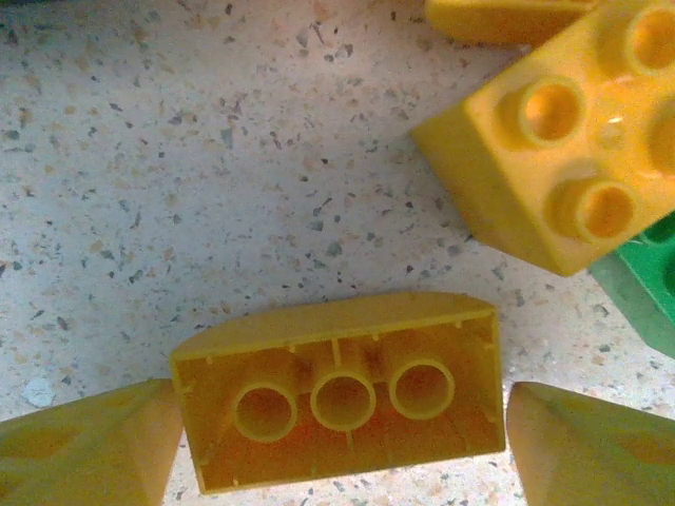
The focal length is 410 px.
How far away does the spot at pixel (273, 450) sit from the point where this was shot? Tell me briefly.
8.8 centimetres from the camera.
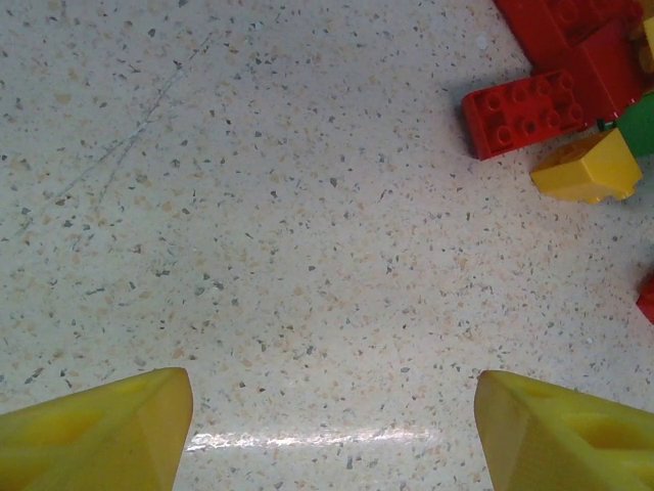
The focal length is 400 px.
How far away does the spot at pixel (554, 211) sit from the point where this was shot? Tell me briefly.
21.9 centimetres from the camera.
